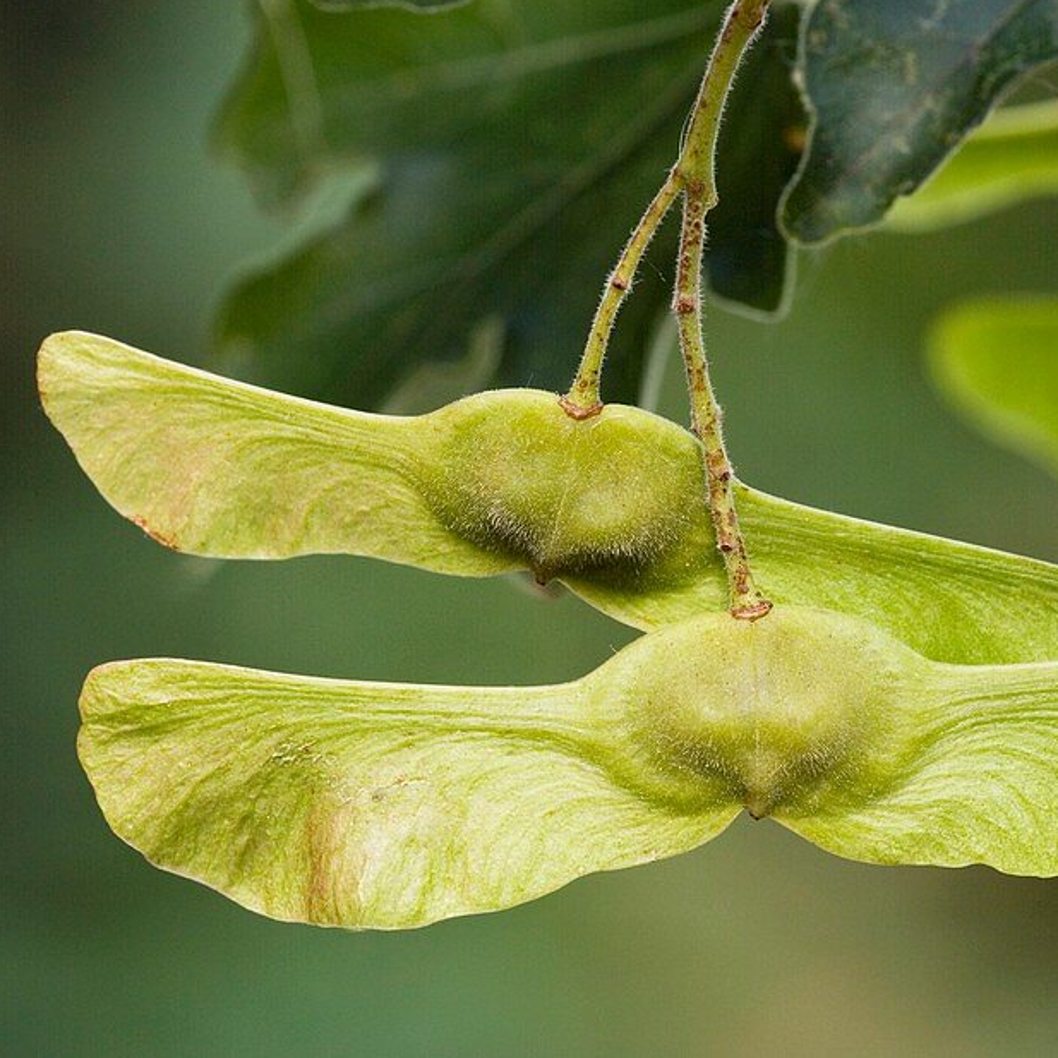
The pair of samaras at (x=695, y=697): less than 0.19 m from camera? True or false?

True.

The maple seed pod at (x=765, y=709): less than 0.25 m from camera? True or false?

True.

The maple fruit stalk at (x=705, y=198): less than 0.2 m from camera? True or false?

True.

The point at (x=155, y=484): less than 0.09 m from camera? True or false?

False.

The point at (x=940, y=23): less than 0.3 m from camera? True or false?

True.

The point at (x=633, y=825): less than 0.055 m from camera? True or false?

False.

